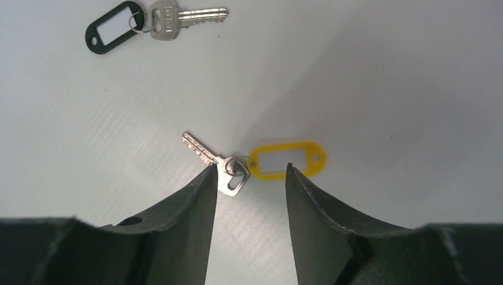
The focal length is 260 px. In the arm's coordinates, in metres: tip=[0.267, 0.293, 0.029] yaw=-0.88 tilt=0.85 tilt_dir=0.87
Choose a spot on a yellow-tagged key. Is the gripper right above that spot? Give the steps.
Yellow-tagged key: at (269, 160)
Spot straight below the gripper: (256, 166)
Gap right in the image ≈ 0.008 m
Gap up in the image ≈ 0.005 m
Image right, in the arm's axes = (cos(yaw), sin(yaw)) = (cos(-0.88), sin(-0.88)) = (0.637, -0.771)
Image up, in the arm's axes = (-sin(yaw), cos(yaw)) = (0.771, 0.637)
Move = gap right · image right + gap up · image up = 0.008 · (0.637, -0.771) + 0.005 · (0.771, 0.637) = (0.009, -0.003) m
Target = tip + move = (0.267, 0.293) + (0.009, -0.003) = (0.276, 0.290) m
Length of the move = √(0.009² + (-0.003)²) = 0.009 m
Lined up (within 0.02 m)? 0.009 < 0.02, so yes
